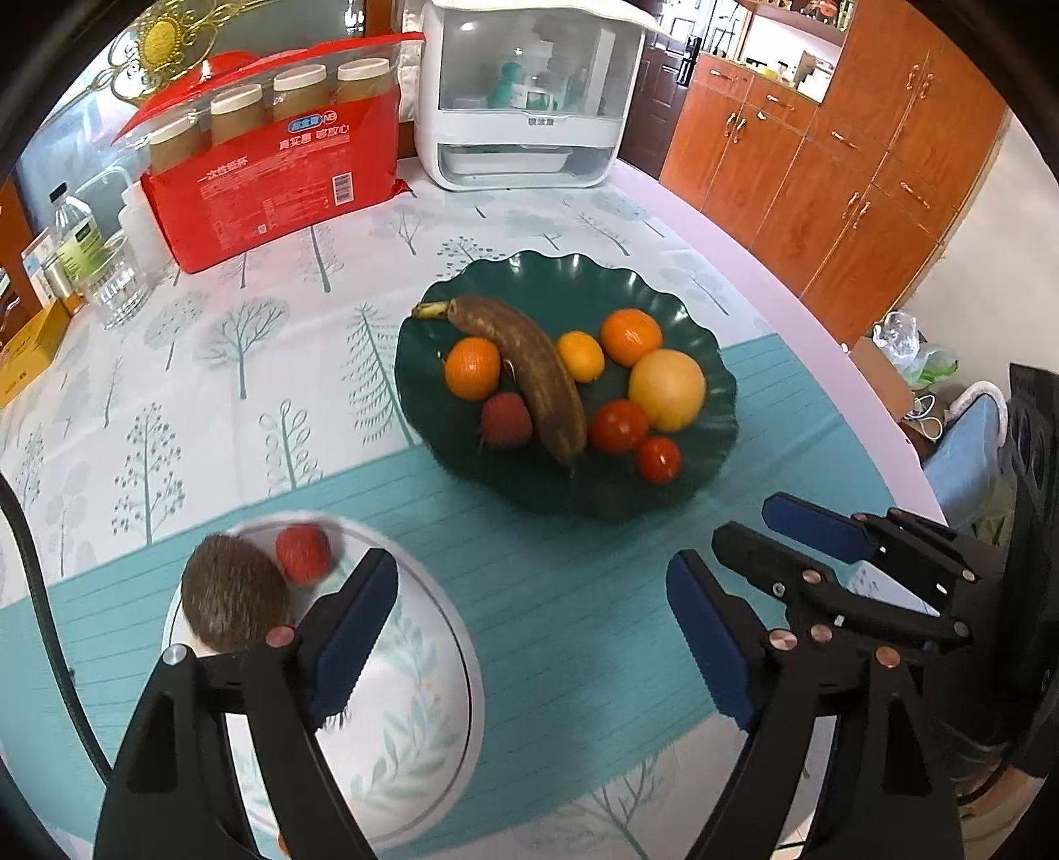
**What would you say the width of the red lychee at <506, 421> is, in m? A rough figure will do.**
0.03

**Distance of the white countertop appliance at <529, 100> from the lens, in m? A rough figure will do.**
0.34

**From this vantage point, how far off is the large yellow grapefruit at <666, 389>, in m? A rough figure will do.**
0.24

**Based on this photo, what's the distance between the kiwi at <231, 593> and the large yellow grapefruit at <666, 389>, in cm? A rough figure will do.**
26

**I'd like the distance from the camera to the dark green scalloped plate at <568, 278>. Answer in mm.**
322

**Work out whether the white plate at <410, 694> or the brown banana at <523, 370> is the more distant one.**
brown banana

